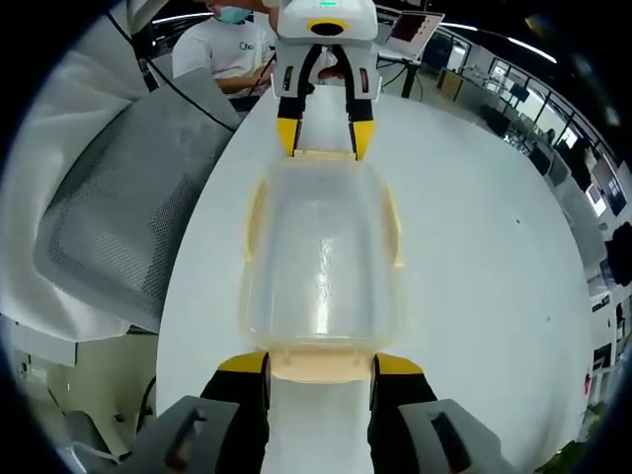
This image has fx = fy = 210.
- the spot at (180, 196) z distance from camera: 261 millimetres
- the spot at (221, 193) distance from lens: 262 millimetres
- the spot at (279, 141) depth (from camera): 322 millimetres
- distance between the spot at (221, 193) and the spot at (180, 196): 77 millimetres
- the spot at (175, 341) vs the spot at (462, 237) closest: The spot at (175, 341)
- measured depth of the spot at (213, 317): 186 millimetres
